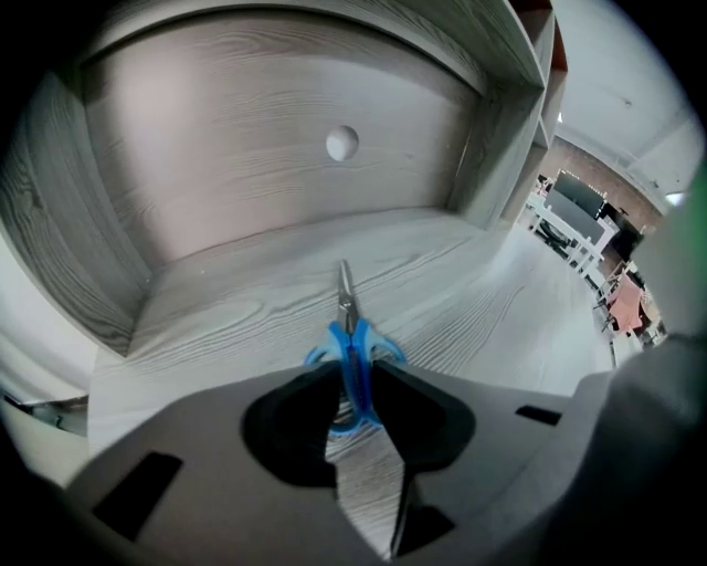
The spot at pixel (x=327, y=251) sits 7 in from the camera.
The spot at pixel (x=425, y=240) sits 9 in from the camera.
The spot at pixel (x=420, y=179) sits 11 in from the camera.
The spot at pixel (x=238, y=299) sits 5 in from the camera.
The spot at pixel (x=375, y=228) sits 9 in from the camera.
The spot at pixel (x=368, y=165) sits 9 in from the camera.
